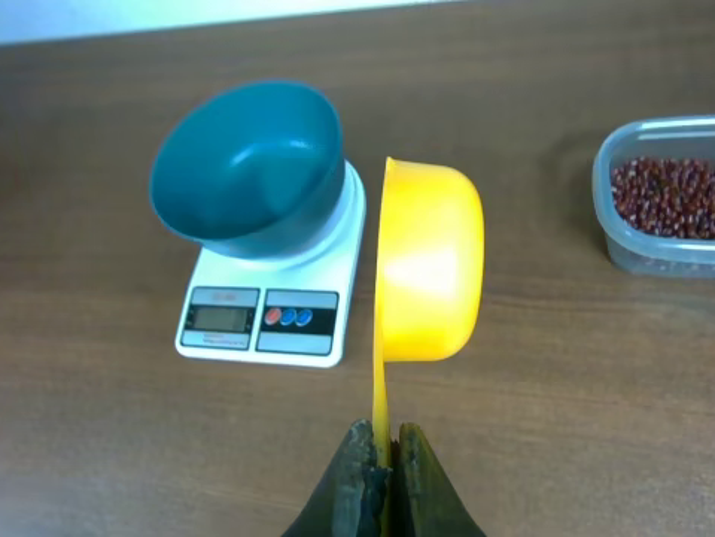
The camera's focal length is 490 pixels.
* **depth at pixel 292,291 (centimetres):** 42.7
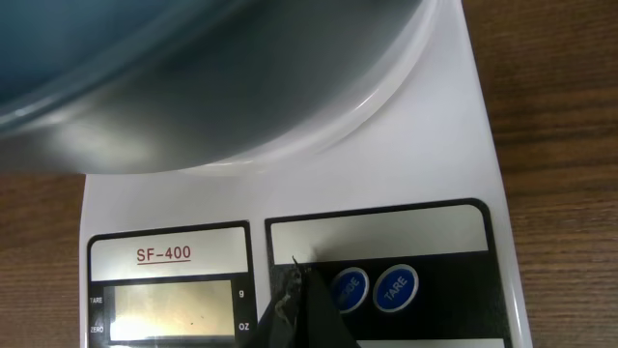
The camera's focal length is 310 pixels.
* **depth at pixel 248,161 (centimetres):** 10.9
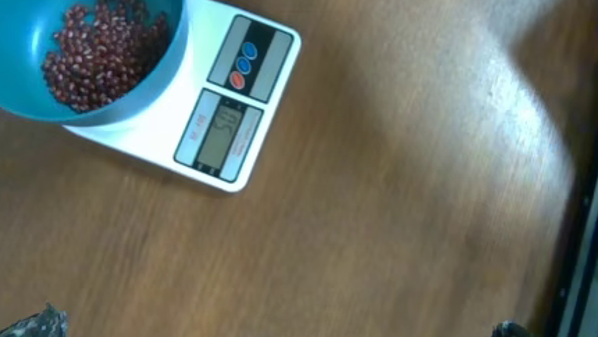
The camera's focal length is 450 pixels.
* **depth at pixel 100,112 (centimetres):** 29.5
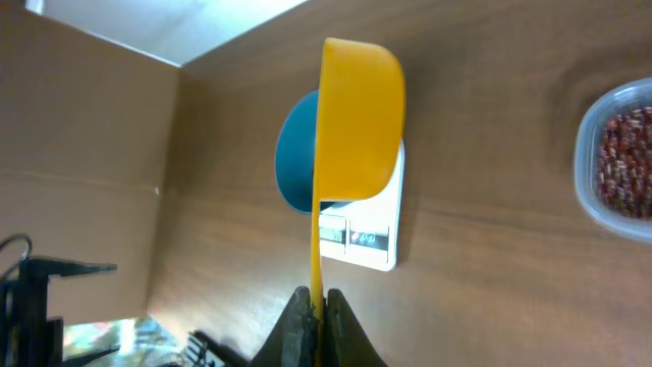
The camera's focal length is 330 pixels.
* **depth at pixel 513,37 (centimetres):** 38.6
